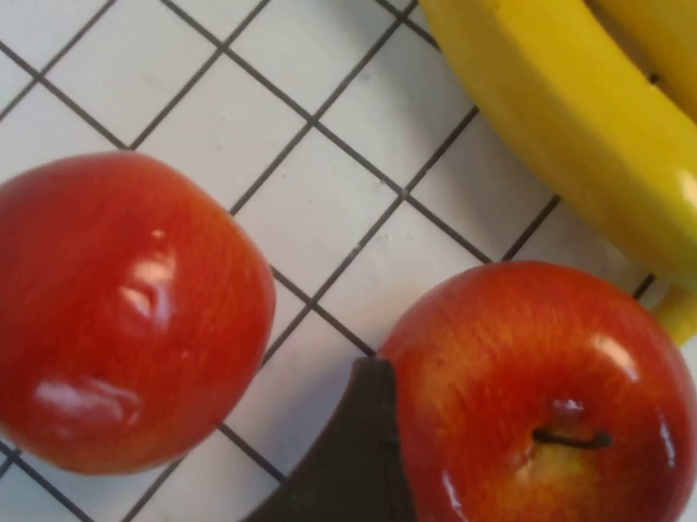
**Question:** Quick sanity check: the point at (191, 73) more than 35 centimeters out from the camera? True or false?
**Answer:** false

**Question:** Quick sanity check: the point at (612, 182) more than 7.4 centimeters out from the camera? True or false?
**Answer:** true

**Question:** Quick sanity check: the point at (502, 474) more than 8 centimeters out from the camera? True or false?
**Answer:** true

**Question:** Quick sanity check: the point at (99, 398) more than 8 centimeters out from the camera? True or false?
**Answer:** true

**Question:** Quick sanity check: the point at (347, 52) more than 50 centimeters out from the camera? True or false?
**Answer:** false

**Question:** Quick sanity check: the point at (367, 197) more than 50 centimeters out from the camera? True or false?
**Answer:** false

